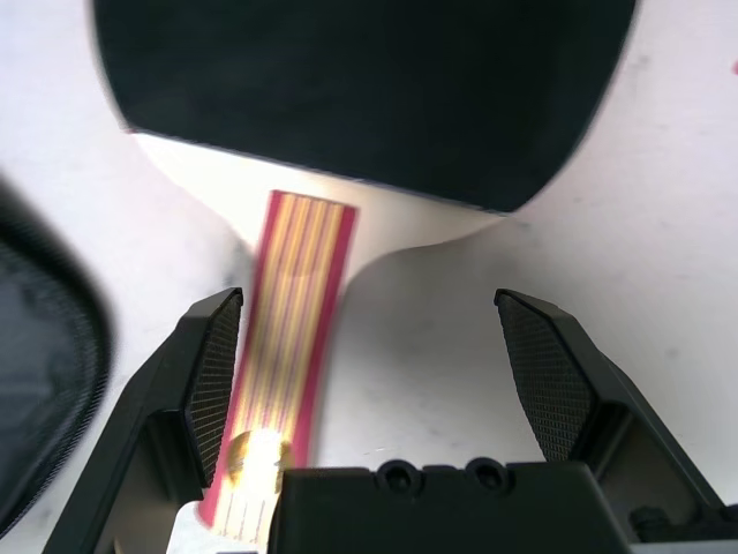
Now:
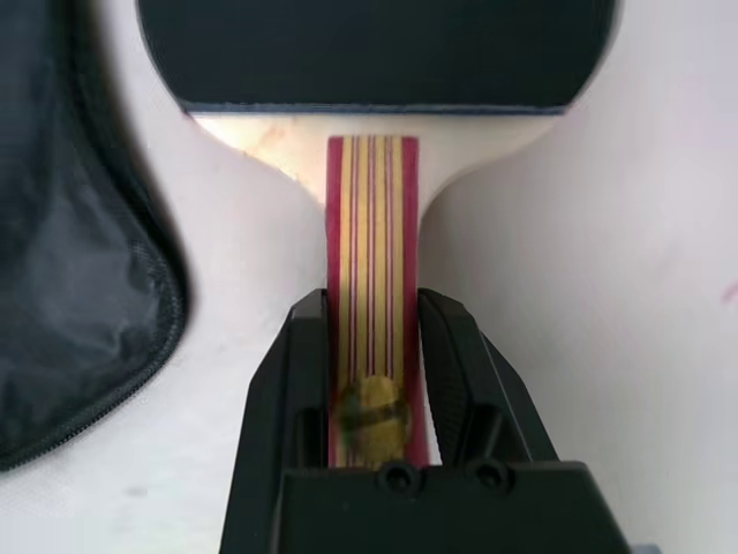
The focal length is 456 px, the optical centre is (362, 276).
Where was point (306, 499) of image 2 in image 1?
on the gripper
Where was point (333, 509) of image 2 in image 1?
on the gripper
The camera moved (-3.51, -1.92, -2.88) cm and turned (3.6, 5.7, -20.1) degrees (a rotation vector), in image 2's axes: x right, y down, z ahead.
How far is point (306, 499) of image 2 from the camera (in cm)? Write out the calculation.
In image 1: it moves with the camera, so can't triangulate
Depth by eye ~ 6.2 cm
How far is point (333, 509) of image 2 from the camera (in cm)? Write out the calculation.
In image 1: it moves with the camera, so can't triangulate
Depth by eye ~ 6.1 cm
